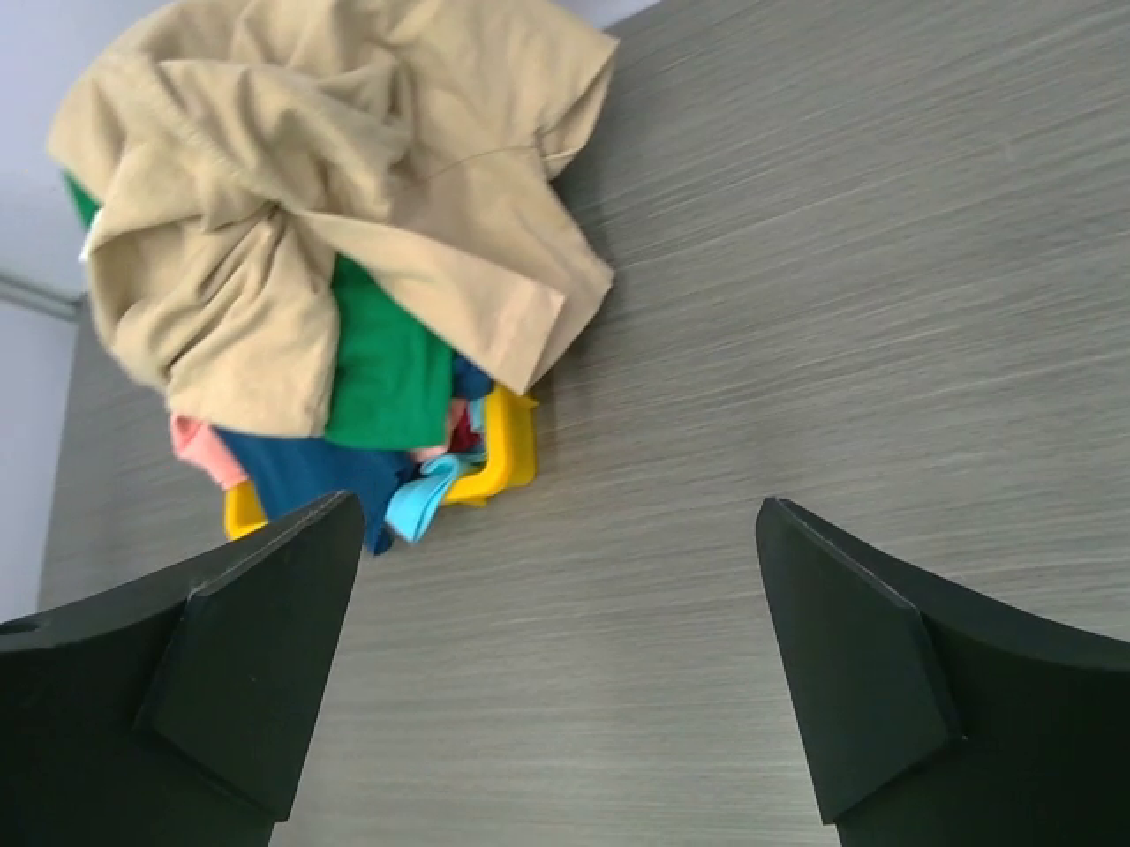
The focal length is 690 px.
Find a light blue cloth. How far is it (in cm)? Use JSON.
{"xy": [415, 503], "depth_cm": 41.0}
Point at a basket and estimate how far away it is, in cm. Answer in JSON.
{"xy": [504, 450], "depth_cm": 39.8}
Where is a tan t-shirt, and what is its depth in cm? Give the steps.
Position in the image: (336, 177)
Endpoints: (101, 218), (572, 218)
Apparent size = 572 - 101 = 471 px
Physical size ≈ 24.7 cm
Distance from the camera = focal length * physical size / apparent size = 690 * 24.7 / 471 = 36.2 cm
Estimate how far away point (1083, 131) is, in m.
0.341
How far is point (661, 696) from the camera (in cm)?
38.0
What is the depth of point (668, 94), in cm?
46.8
